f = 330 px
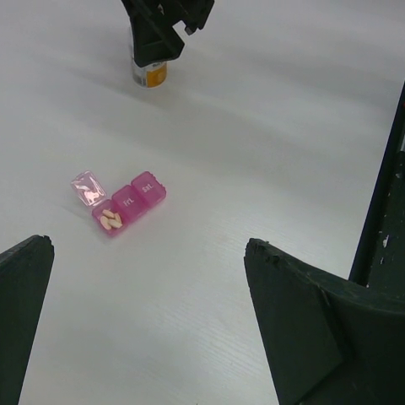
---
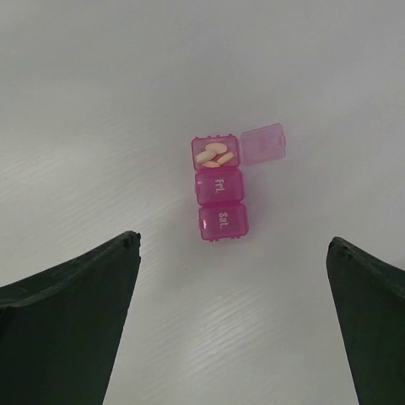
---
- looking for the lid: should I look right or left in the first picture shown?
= left
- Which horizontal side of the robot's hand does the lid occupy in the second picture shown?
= right
